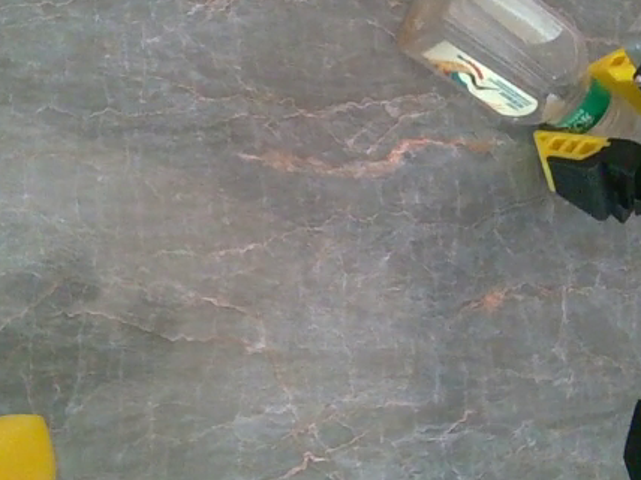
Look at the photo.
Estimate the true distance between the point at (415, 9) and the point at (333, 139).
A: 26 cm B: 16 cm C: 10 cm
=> C
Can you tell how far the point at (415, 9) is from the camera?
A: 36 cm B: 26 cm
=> A
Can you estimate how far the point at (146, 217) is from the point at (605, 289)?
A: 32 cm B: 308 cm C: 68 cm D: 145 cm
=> A
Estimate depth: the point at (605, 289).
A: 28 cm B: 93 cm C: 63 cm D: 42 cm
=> D
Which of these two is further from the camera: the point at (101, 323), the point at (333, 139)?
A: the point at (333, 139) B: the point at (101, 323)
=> A
